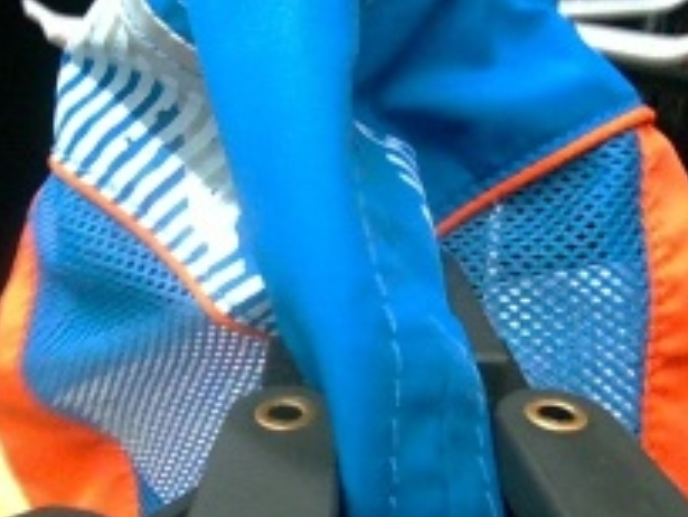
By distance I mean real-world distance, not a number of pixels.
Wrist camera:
Question: How far is the point at (666, 199) from the point at (495, 461)?
Answer: 0.071 meters

Question: For this image, determine the depth of the point at (11, 135).
Answer: 1.284 meters

Question: Between the point at (317, 431) and the point at (666, 199), which is at greater depth?
Answer: the point at (666, 199)

Question: By what amount is the point at (461, 38) deeper than the point at (354, 293)?
Answer: 0.047 meters

Question: Which is farther out, the point at (243, 323) or the point at (495, 461)?
Answer: the point at (243, 323)

